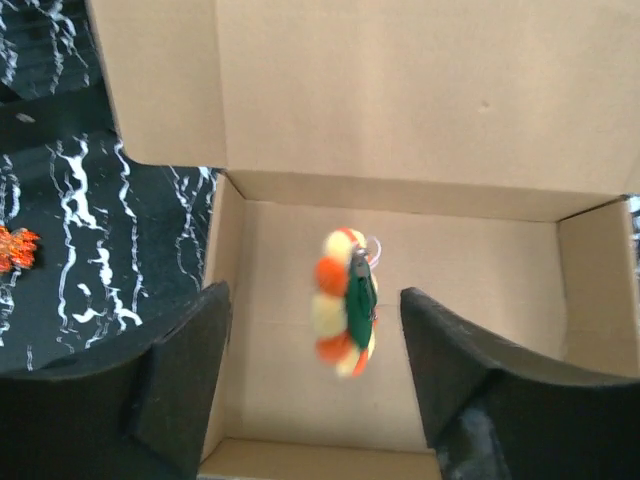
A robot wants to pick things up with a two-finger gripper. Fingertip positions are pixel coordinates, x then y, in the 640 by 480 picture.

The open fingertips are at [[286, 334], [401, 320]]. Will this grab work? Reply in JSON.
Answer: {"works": true}

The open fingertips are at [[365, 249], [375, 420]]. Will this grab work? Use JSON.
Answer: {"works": false, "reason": "slips"}

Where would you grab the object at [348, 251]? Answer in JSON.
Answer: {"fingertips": [[294, 299], [393, 300]]}

